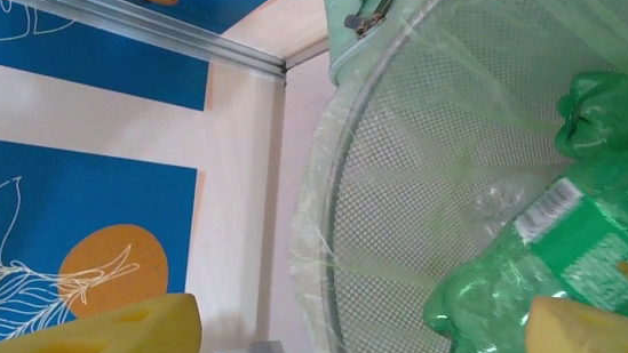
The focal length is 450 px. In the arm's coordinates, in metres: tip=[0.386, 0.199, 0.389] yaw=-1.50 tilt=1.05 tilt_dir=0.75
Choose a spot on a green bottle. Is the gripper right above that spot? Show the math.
Green bottle: pixel (577, 259)
Going straight down, the gripper lands at: (620, 301)
Offset right in the image ≈ -0.013 m
Offset up in the image ≈ 0.018 m
Image right, in the arm's axes = (cos(yaw), sin(yaw)) = (cos(-1.50), sin(-1.50)) = (0.071, -0.997)
Image up, in the arm's axes = (-sin(yaw), cos(yaw)) = (0.997, 0.071)
Move = offset right × image right + offset up × image up = -0.013 × (0.071, -0.997) + 0.018 × (0.997, 0.071) = (0.017, 0.014) m
Target = tip + move = (0.386, 0.199) + (0.017, 0.014) = (0.403, 0.213) m
Distance to move = √(0.017² + 0.014²) = 0.022 m
Lined up (within 0.02 m)? 0.022 ≥ 0.02, so no
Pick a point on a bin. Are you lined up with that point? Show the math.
Bin: pixel (336, 225)
Going straight down, the gripper lands at: (620, 301)
Offset right in the image ≈ -0.130 m
Offset up in the image ≈ 0.039 m
Image right, in the arm's axes = (cos(yaw), sin(yaw)) = (cos(-1.50), sin(-1.50)) = (0.071, -0.997)
Image up, in the arm's axes = (-sin(yaw), cos(yaw)) = (0.997, 0.071)
Move = offset right × image right + offset up × image up = -0.130 × (0.071, -0.997) + 0.039 × (0.997, 0.071) = (0.030, 0.132) m
Target = tip + move = (0.386, 0.199) + (0.030, 0.132) = (0.416, 0.331) m
Distance to move = √(0.030² + 0.132²) = 0.135 m
Lined up (within 0.02 m)? 0.135 ≥ 0.02, so no
